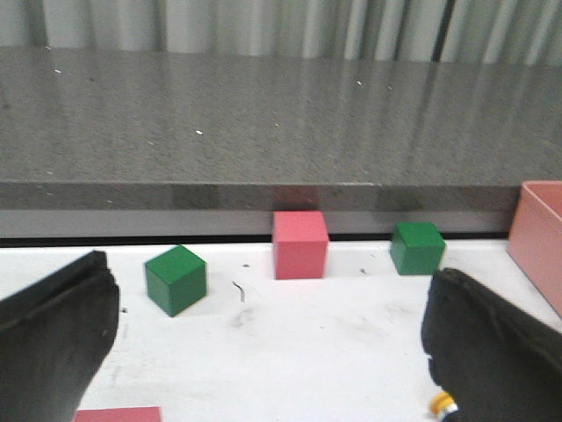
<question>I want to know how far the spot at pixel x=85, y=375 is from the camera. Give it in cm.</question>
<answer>Estimated at 8.7 cm.</answer>
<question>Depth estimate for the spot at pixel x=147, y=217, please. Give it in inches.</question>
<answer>21.4 in from the camera.</answer>
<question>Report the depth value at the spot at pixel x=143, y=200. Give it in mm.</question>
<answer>Looks like 528 mm.</answer>
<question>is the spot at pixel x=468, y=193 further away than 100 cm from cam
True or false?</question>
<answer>False</answer>
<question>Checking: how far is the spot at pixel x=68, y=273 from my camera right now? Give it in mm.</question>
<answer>Somewhere near 81 mm.</answer>
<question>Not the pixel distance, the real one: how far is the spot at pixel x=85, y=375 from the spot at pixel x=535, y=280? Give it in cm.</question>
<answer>approx 55.6 cm</answer>
